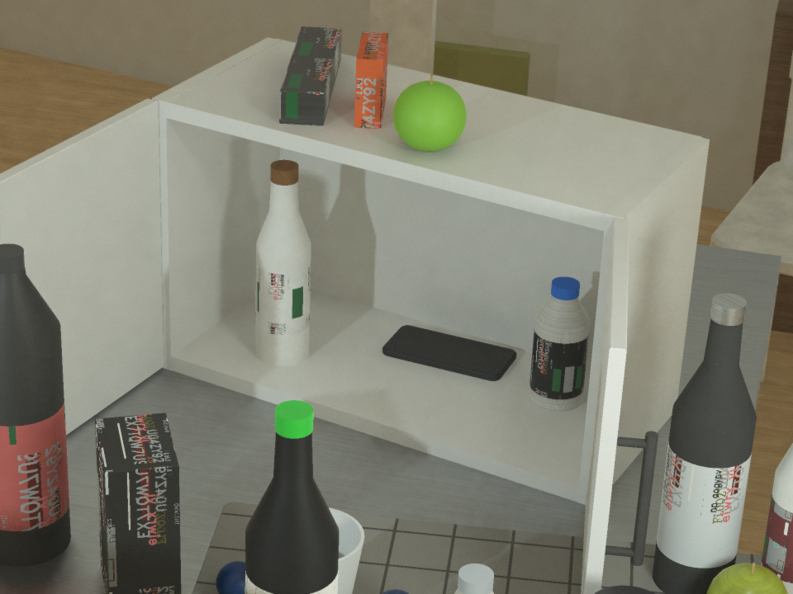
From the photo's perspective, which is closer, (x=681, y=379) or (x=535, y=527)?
(x=535, y=527)

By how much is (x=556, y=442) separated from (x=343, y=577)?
0.39 metres

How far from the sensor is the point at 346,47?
15.458 feet

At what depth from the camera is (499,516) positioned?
190.8 cm

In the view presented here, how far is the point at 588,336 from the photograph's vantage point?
203.9 cm

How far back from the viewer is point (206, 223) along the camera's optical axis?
212.7 centimetres

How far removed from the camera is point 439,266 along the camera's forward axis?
218.7 cm

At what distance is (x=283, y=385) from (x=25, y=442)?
408mm

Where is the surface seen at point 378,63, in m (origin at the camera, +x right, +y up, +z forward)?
(-0.018, 0.235, 1.917)

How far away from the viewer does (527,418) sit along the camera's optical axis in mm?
2043

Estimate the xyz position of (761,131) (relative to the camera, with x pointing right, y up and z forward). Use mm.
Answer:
(713, 324, 3728)

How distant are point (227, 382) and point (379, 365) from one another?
171 millimetres

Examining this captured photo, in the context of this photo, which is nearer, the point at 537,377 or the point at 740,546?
the point at 537,377

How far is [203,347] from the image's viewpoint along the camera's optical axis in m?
2.15

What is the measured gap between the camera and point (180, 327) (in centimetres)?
213.5

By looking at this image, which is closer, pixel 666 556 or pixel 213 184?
pixel 666 556

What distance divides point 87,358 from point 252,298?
310 millimetres
